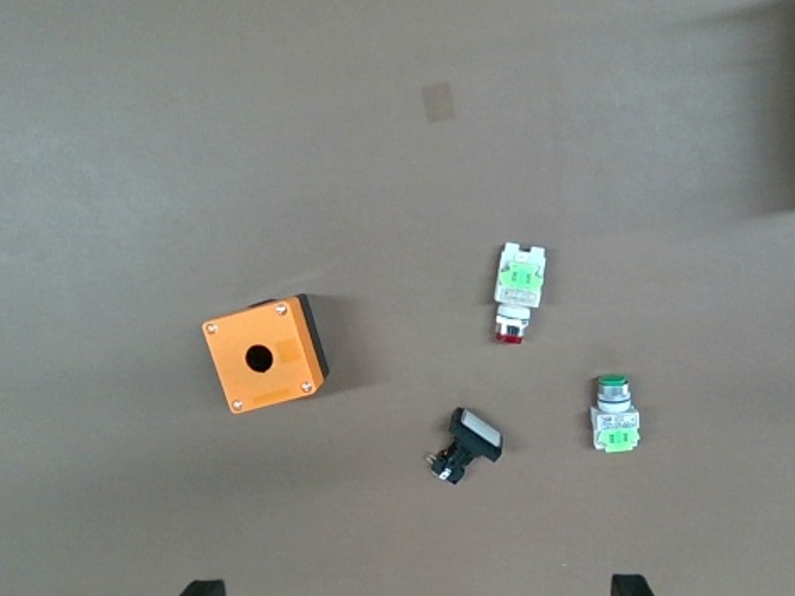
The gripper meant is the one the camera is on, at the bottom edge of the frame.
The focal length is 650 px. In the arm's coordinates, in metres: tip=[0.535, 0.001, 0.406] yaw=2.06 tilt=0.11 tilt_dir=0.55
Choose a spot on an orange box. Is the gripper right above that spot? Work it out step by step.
Orange box: at (264, 346)
Going straight down, the gripper lands at: (449, 324)
Error right in the picture: about -0.146 m
Error up in the picture: about -0.005 m
Picture right, in the arm's axes = (cos(yaw), sin(yaw)) = (cos(2.06), sin(2.06)) = (-0.470, 0.883)
Picture up, in the arm's axes = (-sin(yaw), cos(yaw)) = (-0.883, -0.470)
Move = error right * picture right + error up * picture up = -0.146 * (-0.470, 0.883) + (-0.005) * (-0.883, -0.470) = (0.073, -0.127) m
New position = tip + move = (0.535, 0.001) + (0.073, -0.127) = (0.608, -0.126) m
Length of the move = sqrt(0.073^2 + (-0.127)^2) = 0.146 m
Lined up (within 0.02 m)? 0.146 >= 0.02, so no
